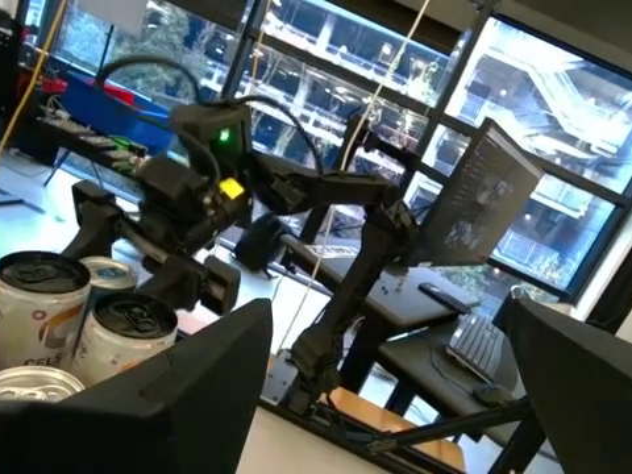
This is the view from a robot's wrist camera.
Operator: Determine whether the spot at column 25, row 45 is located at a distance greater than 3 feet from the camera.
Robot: Yes
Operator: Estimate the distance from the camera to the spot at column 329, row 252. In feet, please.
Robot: Approx. 4.2 feet
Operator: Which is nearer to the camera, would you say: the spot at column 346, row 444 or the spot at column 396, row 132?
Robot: The spot at column 346, row 444
